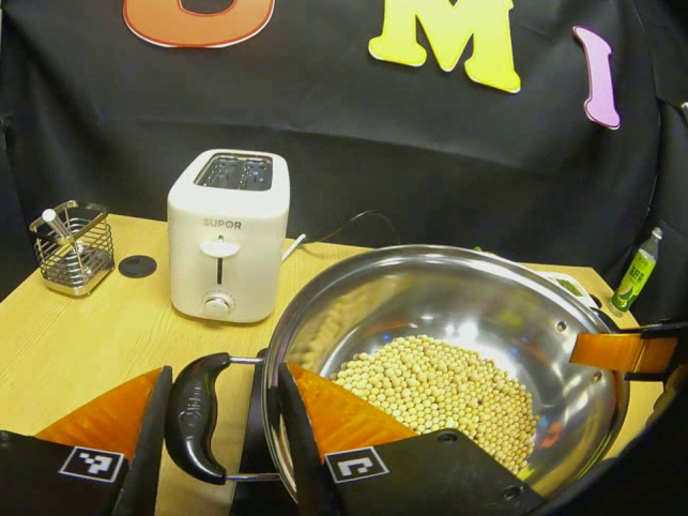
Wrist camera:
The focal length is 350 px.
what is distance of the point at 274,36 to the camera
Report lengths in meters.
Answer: 0.461 m
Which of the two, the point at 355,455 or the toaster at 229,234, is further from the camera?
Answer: The toaster at 229,234
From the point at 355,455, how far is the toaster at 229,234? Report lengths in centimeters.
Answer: 26.2 cm
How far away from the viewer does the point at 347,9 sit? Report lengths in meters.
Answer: 0.458 m
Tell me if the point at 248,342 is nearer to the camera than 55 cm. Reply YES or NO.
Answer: YES
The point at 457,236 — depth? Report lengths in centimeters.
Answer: 71.6 cm
